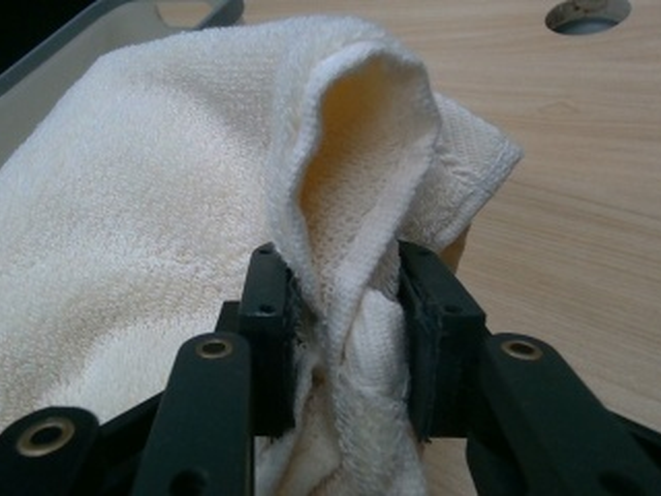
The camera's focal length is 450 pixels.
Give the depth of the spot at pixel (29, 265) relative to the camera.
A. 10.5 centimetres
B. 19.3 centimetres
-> A
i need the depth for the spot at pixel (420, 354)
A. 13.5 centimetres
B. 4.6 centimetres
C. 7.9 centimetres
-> C
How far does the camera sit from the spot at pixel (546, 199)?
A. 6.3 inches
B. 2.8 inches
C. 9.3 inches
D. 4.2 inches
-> C
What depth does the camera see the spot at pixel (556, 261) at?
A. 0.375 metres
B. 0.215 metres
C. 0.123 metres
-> B
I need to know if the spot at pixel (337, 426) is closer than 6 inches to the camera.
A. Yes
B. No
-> A
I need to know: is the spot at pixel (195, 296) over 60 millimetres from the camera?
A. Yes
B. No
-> A
